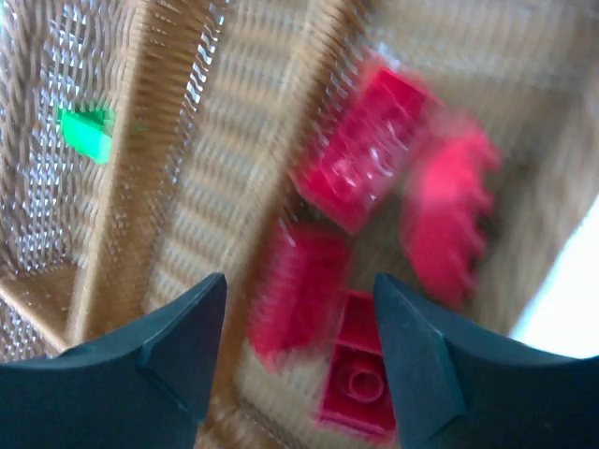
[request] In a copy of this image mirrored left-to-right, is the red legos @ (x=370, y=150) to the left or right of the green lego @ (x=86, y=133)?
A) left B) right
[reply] A
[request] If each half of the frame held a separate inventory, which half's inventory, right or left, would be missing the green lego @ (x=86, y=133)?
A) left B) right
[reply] B
